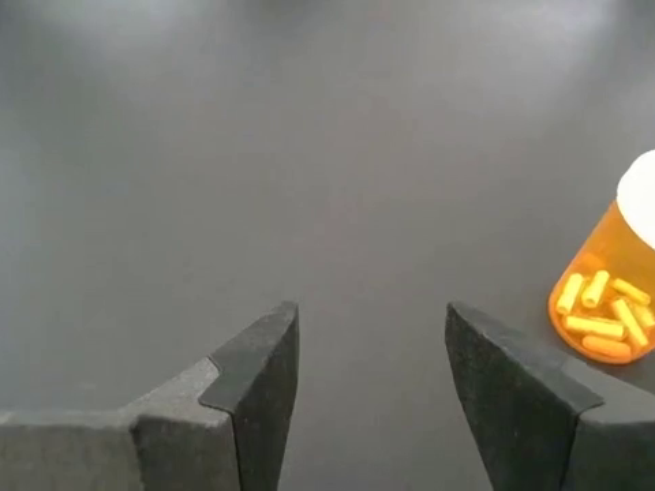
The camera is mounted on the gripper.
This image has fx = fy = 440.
Measured from the camera, the lone bottle at column 646, row 259 is 12 centimeters away.
The camera sees the spot at column 475, row 423 at a depth of 9 centimeters.
In this image, the spot at column 302, row 56 is behind the spot at column 493, row 198 by roughly 8 centimeters.
The Euclidean distance from the spot at column 133, row 302 to the lone bottle at column 646, row 259 measures 17 centimeters.
As the crow flies, the spot at column 493, row 198 to the spot at column 302, row 56 is 16 centimeters.
distance from the spot at column 490, row 78 to the spot at column 171, row 295 is roughly 23 centimeters
distance from the spot at column 475, row 423 to the spot at column 288, row 359 is roughly 4 centimeters
